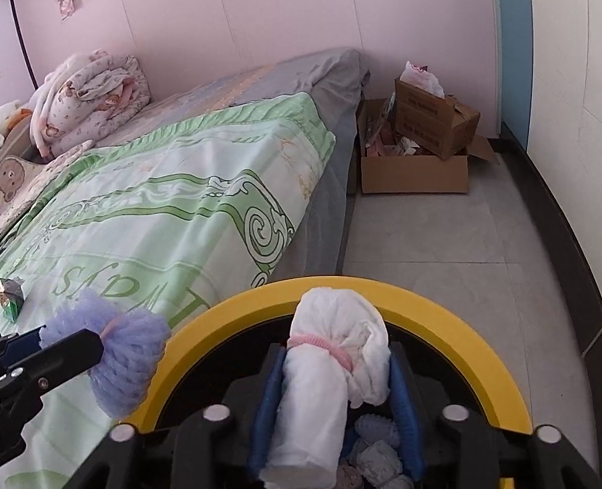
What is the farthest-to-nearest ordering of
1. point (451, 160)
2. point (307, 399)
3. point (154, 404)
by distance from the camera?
point (451, 160) > point (154, 404) > point (307, 399)

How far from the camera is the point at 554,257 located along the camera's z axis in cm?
73.5

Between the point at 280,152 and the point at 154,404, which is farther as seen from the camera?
the point at 280,152

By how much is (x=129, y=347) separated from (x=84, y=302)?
0.124 feet

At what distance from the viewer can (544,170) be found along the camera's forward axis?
79.1 cm

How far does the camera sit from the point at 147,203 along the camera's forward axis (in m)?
0.432

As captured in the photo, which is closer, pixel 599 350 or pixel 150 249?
pixel 150 249

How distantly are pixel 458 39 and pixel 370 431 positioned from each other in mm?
1453

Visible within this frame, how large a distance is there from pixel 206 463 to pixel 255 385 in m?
0.037

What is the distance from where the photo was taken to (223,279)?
1.033ft

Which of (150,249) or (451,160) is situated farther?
(451,160)

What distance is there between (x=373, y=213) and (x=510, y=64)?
859mm

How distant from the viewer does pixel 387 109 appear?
115.2 centimetres

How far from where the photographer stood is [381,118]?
1205 millimetres

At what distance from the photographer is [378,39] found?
1.174 m

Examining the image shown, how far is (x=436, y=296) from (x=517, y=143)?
0.767 m

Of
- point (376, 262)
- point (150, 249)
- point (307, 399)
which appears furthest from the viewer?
point (376, 262)

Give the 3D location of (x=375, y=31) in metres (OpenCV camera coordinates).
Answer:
(0.291, -0.940, 1.151)

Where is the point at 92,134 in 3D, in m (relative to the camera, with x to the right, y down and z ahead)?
(-1.005, -0.536, 1.240)

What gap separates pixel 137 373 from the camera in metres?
0.136

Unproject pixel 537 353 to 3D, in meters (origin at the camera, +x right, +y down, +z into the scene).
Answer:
(0.578, 0.262, 0.599)

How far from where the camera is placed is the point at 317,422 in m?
0.083

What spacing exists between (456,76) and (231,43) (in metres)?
1.063
